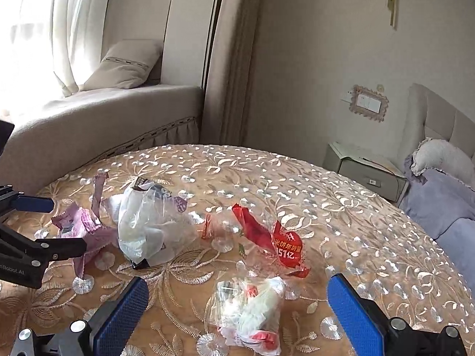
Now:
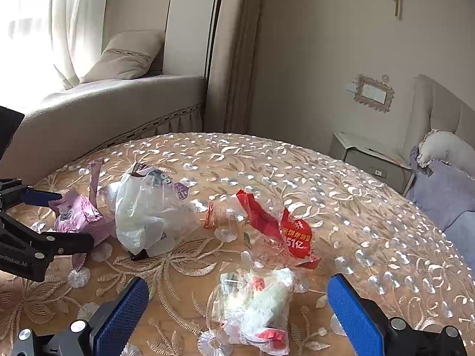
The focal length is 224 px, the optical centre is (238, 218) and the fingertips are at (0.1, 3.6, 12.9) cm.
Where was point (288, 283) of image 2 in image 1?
[279, 291]
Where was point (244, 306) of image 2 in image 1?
[239, 311]
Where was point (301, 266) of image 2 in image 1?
[291, 274]
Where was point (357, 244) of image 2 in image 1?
[348, 253]
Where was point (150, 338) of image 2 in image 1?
[152, 340]
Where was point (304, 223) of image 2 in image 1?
[295, 235]
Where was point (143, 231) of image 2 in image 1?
[145, 241]
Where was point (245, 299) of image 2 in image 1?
[240, 305]
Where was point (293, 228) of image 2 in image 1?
[285, 240]
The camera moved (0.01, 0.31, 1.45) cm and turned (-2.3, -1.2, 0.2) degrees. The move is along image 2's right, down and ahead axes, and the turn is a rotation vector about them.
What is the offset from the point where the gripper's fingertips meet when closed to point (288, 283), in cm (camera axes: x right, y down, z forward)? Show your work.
Same point in image 1: (279, 291)
Lens distortion: small
Without the rotation = (279, 291) rotated by (2.3, 1.2, -0.2) degrees = (284, 281)
Shift in x = 284 - 288 = -4 px, too small to triangulate
Estimated depth ~ 13.7 cm
Right of the camera ~ 3.2 cm
Down from the camera ~ 4.2 cm
Offset = (right, down, depth) - fingertips = (3.2, 4.2, 13.7) - (0.1, 3.6, 12.9) = (3.1, 0.6, 0.8) cm
Would closing now pinch that exact spot? maybe
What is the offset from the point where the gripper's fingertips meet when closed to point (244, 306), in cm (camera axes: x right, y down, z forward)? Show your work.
Same point in image 1: (239, 311)
Lens distortion: small
Without the rotation = (239, 311) rotated by (2.3, 1.2, -0.2) degrees = (244, 301)
Shift in y = 301 - 306 = -5 px, too small to triangulate
Estimated depth ~ 12.2 cm
Right of the camera ~ 0.4 cm
Down from the camera ~ 5.1 cm
Offset = (right, down, depth) - fingertips = (0.4, 5.1, 12.2) - (0.1, 3.6, 12.9) = (0.3, 1.5, -0.7) cm
Would closing now pinch that exact spot? maybe
